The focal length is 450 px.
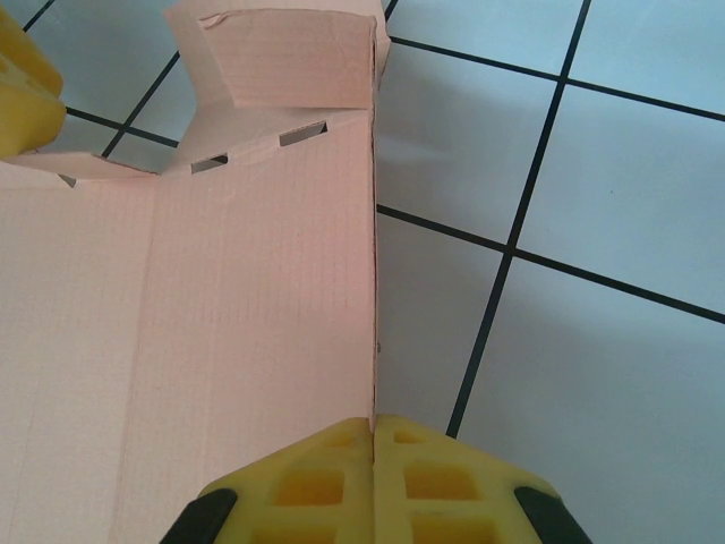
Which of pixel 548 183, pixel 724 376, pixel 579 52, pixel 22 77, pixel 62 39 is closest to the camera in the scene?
pixel 22 77

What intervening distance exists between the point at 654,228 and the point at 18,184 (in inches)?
11.11

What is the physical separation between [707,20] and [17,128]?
12.27 inches

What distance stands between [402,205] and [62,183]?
15.3cm

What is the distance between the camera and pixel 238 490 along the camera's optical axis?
6.4 cm

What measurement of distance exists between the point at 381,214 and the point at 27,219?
158 millimetres

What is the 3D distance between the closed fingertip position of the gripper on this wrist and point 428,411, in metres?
0.079

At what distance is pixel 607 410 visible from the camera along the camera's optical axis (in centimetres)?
16.2

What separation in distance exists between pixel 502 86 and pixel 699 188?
0.328 feet

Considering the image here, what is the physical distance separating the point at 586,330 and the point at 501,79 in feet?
0.430

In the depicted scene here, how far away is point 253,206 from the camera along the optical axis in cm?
16.7

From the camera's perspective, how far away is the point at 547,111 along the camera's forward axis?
0.215 m

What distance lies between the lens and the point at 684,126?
0.207m

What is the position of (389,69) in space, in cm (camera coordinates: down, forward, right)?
(-10.7, 23.1, 1.4)

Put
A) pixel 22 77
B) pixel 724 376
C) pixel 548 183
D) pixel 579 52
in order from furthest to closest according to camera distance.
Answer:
pixel 579 52 > pixel 548 183 > pixel 724 376 > pixel 22 77

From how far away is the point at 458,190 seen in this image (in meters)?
0.201

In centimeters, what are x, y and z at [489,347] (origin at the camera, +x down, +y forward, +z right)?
(2.7, 17.4, 5.0)

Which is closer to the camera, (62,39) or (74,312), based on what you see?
(74,312)

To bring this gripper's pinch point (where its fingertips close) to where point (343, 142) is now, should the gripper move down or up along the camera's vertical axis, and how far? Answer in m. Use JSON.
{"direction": "up", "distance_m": 0.081}

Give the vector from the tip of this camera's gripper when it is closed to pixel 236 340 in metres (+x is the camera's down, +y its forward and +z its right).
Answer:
(-0.012, 0.062, -0.046)

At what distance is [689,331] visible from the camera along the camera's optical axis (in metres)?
0.171

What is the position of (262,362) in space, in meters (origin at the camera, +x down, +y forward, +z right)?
(0.028, 0.149, -0.033)

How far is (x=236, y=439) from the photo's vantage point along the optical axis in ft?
0.482

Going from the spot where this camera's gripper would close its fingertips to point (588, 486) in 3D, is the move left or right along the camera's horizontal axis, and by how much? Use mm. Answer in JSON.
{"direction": "right", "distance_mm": 76}

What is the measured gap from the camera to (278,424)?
0.142 meters

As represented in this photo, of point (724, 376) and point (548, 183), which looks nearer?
point (724, 376)
